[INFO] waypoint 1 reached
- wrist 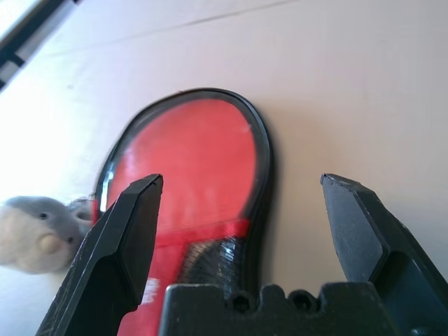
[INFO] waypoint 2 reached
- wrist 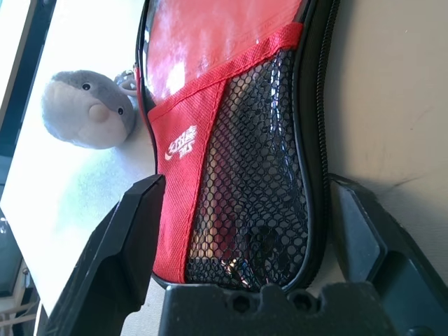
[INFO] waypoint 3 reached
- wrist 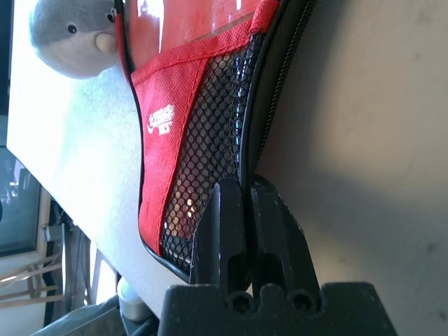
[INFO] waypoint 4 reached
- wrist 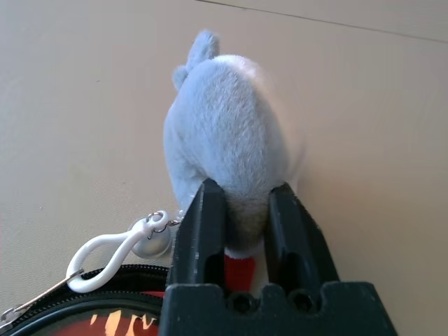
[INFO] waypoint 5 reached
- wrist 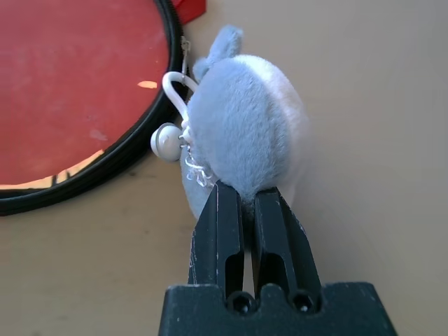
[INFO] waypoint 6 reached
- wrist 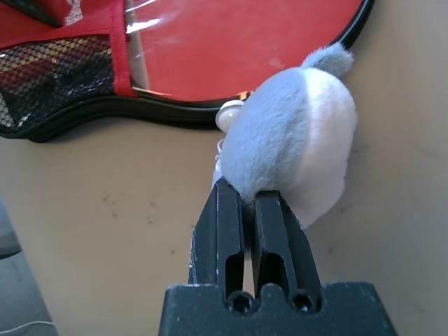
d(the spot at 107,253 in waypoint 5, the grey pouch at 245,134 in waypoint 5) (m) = 0.123
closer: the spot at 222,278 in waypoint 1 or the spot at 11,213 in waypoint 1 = spot at 222,278 in waypoint 1
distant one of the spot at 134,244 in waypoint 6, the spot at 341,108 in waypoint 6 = spot at 134,244 in waypoint 6
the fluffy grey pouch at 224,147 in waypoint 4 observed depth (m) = 0.105
